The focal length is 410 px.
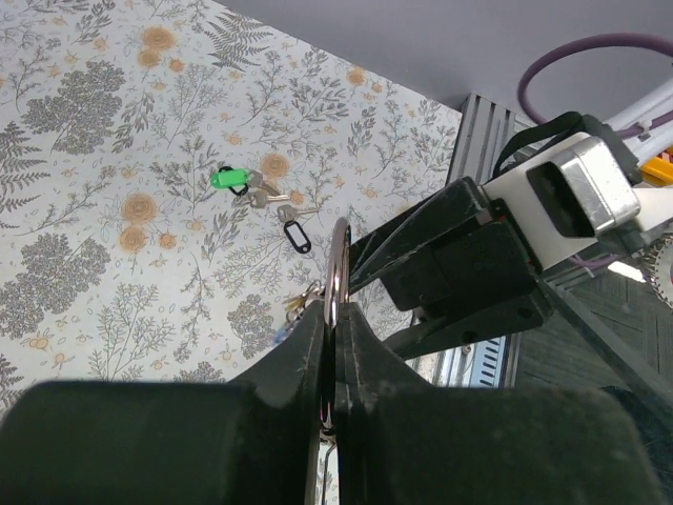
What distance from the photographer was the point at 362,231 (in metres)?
0.558

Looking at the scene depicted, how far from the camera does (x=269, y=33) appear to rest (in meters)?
0.650

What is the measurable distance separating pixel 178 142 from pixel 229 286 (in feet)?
0.694

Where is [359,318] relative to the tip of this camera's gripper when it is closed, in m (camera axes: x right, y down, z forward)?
(0.010, -0.001, -0.028)

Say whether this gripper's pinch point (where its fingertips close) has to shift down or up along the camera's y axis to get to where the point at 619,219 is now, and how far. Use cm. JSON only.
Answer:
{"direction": "up", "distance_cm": 3.6}

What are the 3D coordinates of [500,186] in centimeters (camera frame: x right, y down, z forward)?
(9.1, -4.0, 23.0)

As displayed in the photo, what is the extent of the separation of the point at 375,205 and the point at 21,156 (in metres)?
0.444

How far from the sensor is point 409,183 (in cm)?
60.9

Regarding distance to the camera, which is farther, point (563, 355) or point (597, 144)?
point (563, 355)

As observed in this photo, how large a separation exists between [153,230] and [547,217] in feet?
1.412

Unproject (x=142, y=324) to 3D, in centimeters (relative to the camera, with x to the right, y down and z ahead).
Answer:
(-21.7, 7.4, 44.8)

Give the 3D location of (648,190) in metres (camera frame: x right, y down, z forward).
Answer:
(0.141, -0.030, 0.184)

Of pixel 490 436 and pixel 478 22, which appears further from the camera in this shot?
pixel 478 22

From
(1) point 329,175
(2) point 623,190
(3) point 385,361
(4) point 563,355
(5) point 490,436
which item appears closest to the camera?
(5) point 490,436

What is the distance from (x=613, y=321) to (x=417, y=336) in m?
1.781

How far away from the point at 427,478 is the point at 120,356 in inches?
18.76

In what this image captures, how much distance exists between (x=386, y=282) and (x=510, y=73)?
1.813ft

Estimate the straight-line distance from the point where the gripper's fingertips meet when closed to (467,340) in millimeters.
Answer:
121

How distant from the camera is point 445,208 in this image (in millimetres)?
224

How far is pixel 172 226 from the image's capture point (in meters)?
0.497

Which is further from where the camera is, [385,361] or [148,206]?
[148,206]

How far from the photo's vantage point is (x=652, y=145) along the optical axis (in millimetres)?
316

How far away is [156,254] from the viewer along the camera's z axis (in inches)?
18.90

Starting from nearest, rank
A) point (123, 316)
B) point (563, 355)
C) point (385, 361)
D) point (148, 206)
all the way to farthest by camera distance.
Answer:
point (385, 361) → point (123, 316) → point (148, 206) → point (563, 355)

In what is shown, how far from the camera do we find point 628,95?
64.4 cm

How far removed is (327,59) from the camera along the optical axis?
660 mm

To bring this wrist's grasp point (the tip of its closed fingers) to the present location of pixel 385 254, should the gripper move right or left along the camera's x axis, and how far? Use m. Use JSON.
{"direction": "right", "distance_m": 0.030}
